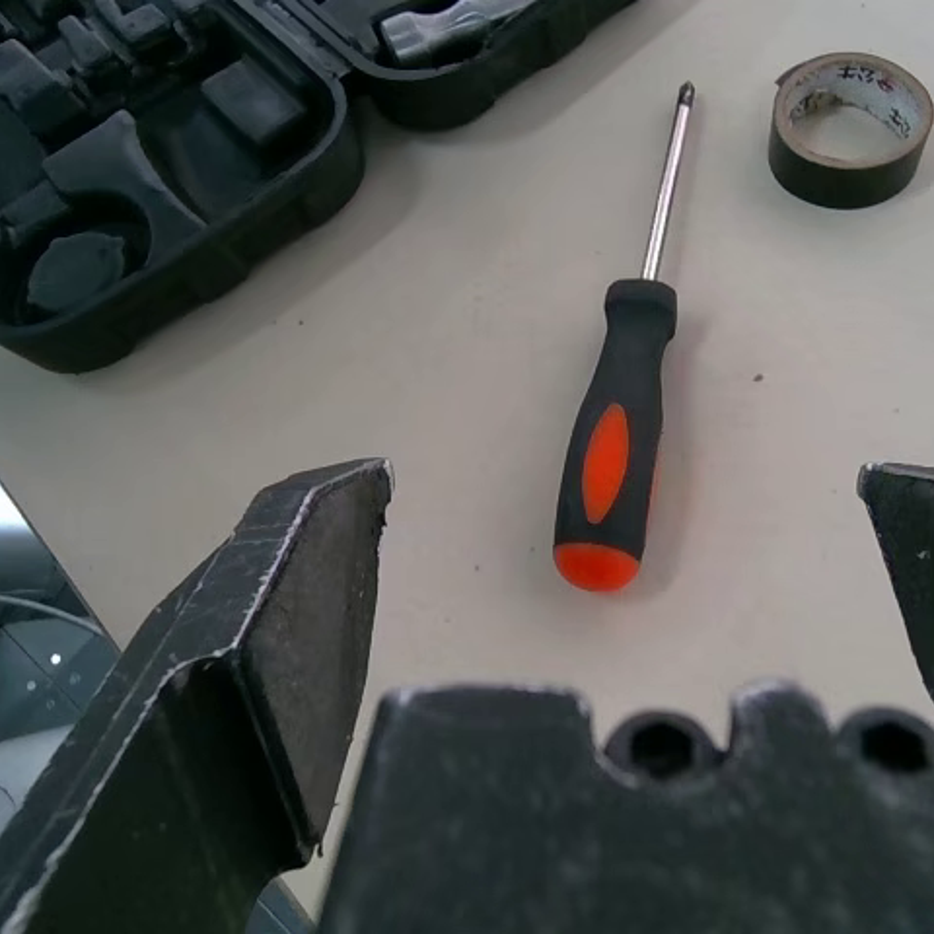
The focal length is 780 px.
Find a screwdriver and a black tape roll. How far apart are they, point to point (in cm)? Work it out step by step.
Screwdriver: pixel (611, 458), depth ≈ 19.6 cm
Black tape roll: pixel (853, 78), depth ≈ 25.0 cm
Difference across the image ≈ 14.7 cm
Depth difference = 25.0 - 19.6 = 5.4 cm
Distance = √(difference across the image² + depth difference²) = √(14.7² + 5.4²) = 15.7 cm
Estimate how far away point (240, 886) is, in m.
0.062
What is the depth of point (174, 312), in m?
0.251
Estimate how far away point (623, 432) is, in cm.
20.1
